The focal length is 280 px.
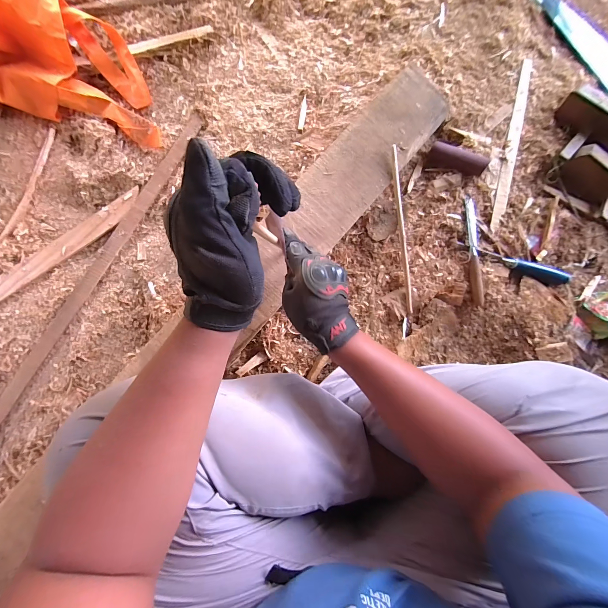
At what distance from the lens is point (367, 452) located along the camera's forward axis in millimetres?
403

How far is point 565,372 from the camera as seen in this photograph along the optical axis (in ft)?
1.200

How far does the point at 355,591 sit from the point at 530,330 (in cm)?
51.5

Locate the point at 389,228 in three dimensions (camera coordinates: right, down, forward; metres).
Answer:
(0.162, -0.143, 0.537)

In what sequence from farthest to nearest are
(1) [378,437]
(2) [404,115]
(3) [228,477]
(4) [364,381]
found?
1. (2) [404,115]
2. (1) [378,437]
3. (4) [364,381]
4. (3) [228,477]

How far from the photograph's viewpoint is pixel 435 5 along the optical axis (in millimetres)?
579

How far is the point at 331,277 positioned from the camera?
35.8 centimetres

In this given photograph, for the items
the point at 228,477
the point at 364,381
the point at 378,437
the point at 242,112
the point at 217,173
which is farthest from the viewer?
the point at 242,112

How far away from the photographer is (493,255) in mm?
546

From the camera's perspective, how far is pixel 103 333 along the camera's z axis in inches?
20.14

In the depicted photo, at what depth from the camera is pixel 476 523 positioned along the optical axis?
29.2 centimetres

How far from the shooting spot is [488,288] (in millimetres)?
541

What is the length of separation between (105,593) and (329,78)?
78.8cm

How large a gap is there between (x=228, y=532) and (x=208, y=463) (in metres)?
0.081

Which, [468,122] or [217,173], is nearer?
[217,173]

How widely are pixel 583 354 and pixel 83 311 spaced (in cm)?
93.7

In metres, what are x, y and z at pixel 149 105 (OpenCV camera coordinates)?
(-0.299, -0.384, 0.549)

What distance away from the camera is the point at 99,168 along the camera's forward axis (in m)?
0.530

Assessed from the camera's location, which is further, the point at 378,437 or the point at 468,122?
the point at 468,122

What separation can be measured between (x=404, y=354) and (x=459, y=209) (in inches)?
11.71

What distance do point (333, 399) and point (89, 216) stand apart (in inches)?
21.73

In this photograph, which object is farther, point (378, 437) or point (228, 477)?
point (378, 437)

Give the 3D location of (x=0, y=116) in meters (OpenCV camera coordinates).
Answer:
(-0.559, -0.346, 0.523)
